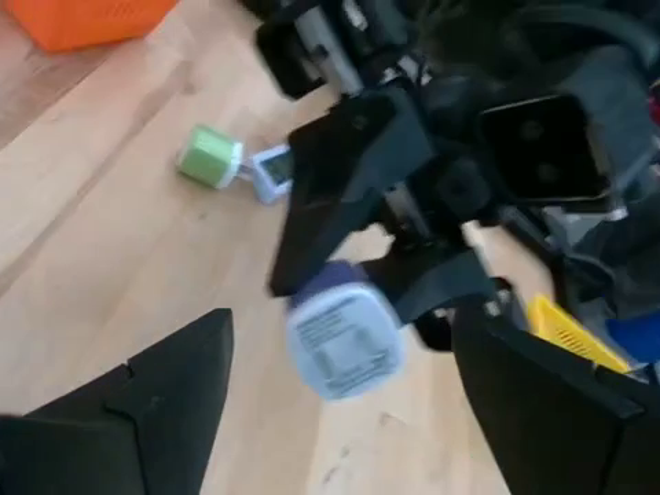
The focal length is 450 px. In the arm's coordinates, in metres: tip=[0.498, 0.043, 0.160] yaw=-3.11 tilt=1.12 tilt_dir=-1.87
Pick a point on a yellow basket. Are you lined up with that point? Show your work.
Yellow basket: pixel (554, 325)
Where the gripper would land if it went straight down: (138, 454)
Error right in the image ≈ 0.348 m
Error up in the image ≈ 0.151 m
Image right, in the arm's axes = (cos(yaw), sin(yaw)) = (cos(-3.11), sin(-3.11)) = (-1.000, -0.032)
Image up, in the arm's axes = (-sin(yaw), cos(yaw)) = (0.032, -1.000)
Move = error right * image right + error up * image up = 0.348 * (-1.000, -0.032) + 0.151 * (0.032, -1.000) = (-0.343, -0.162) m
Target = tip + move = (0.498, 0.043) + (-0.343, -0.162) = (0.155, -0.119) m
Distance to move = sqrt((-0.343)^2 + (-0.162)^2) = 0.379 m
Lined up (within 0.02 m)? 0.379 >= 0.02, so no
